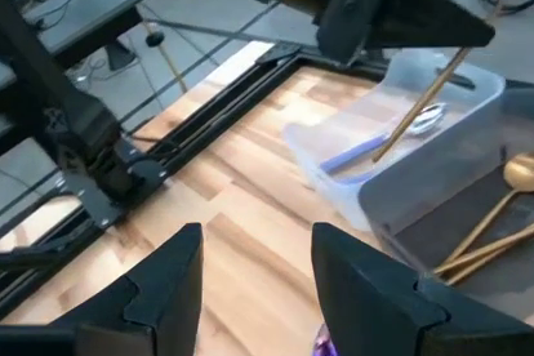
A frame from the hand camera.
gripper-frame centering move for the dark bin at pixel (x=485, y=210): 23.9 cm right / 12.4 cm down
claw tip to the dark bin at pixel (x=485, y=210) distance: 37.5 cm
